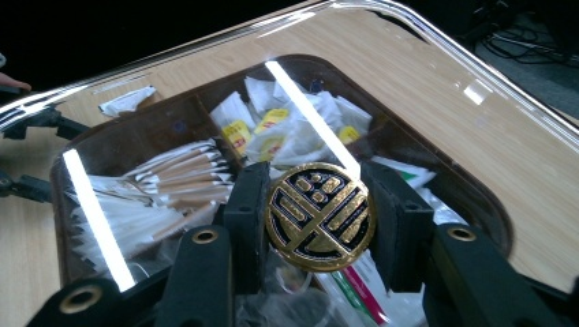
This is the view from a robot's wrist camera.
The depth of the spot at pixel [511, 61] is 1.47 meters.
When the spot at pixel [552, 70] and the spot at pixel [60, 177] are compared by camera distance, the farther is the spot at pixel [552, 70].
The photo places the spot at pixel [507, 14] at a depth of 1.58 meters.
